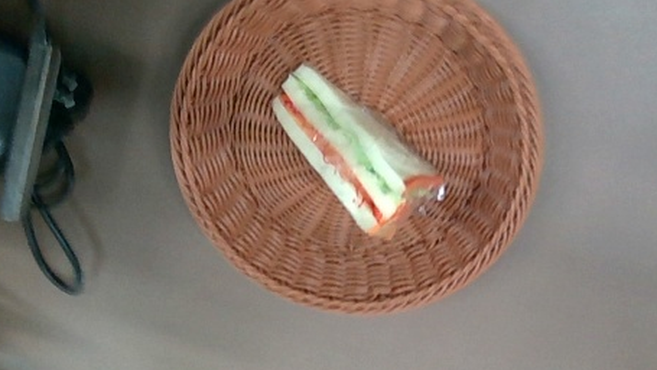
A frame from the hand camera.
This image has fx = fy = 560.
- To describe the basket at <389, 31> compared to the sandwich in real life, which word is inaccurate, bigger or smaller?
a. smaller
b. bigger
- a
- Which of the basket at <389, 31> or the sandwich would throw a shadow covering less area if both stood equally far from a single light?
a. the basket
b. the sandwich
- b
